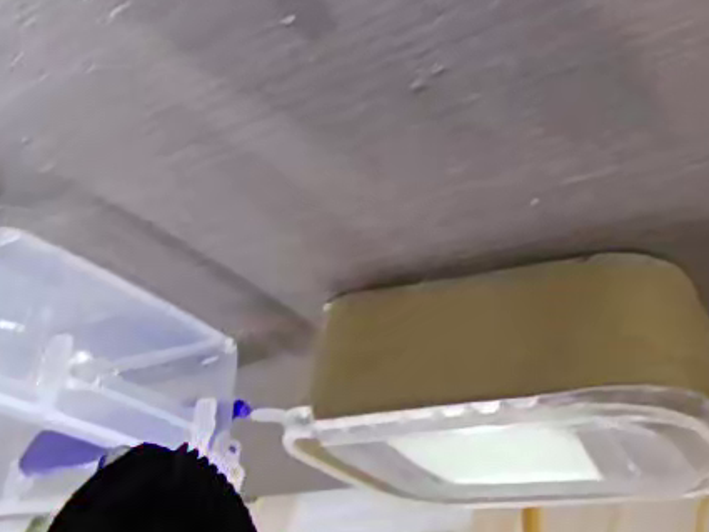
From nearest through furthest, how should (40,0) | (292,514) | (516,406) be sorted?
(40,0)
(516,406)
(292,514)

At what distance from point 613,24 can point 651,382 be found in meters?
0.110

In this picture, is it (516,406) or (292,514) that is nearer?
(516,406)

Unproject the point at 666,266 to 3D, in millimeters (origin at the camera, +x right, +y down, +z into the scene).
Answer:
(102, 0, 290)

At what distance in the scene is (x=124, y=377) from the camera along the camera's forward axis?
0.360 m

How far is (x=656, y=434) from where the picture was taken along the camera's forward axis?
0.933ft

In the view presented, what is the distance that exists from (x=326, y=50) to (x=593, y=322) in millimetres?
115

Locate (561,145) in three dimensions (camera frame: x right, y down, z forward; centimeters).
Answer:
(5.8, -3.3, 25.6)

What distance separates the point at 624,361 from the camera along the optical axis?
0.271 metres

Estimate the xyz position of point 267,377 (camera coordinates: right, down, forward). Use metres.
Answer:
(-0.039, 0.054, 0.442)

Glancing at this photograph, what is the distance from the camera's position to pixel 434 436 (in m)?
0.318

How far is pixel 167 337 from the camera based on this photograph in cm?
37.4

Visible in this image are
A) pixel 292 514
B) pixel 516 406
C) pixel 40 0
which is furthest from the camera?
pixel 292 514

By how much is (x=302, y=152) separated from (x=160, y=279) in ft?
0.380

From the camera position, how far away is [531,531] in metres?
0.497

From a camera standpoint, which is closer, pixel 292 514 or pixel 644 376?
pixel 644 376

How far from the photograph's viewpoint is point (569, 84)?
233 millimetres

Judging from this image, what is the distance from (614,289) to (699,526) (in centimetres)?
20.9

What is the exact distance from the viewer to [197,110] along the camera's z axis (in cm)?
27.4

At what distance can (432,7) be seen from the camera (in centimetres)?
22.0

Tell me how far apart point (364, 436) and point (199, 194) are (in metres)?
0.097
